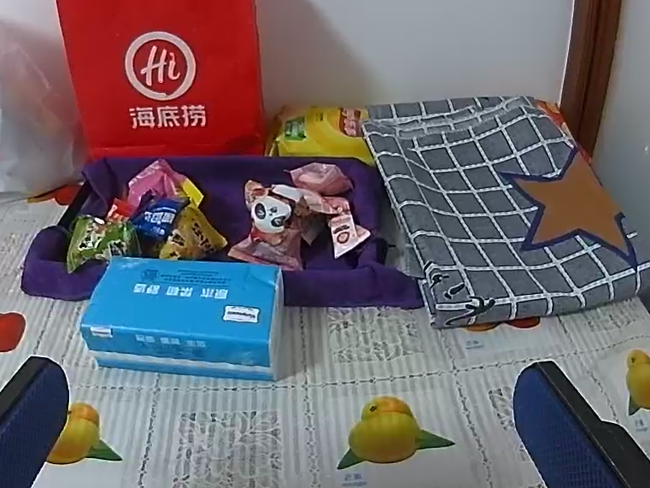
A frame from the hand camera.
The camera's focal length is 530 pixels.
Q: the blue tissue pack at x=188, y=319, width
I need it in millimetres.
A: 95 mm.
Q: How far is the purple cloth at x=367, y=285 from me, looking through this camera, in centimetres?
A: 46.6 cm.
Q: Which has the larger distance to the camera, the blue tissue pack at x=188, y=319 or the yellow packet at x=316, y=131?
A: The yellow packet.
